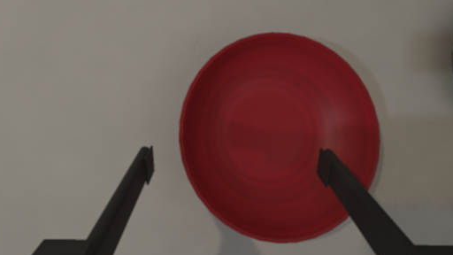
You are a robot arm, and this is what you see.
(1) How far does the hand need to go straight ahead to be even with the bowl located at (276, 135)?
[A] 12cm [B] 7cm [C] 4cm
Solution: [B]
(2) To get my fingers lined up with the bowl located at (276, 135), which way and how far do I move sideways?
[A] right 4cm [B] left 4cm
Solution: [A]
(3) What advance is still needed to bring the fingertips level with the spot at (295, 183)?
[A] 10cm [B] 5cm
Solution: [B]
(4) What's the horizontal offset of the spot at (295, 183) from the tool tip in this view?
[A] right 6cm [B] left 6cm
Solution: [A]
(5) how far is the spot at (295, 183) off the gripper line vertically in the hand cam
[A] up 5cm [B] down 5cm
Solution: [B]
